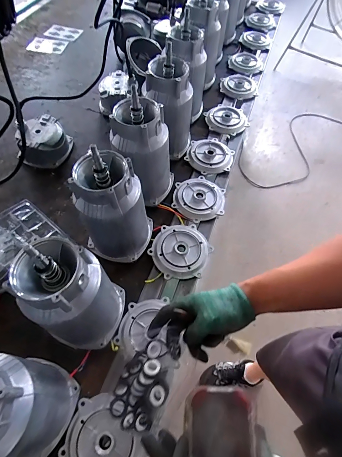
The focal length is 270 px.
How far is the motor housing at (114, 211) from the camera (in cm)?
51.8
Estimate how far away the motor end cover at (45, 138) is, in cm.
72.0
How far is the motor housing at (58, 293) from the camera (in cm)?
42.8
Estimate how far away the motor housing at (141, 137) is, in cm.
59.0
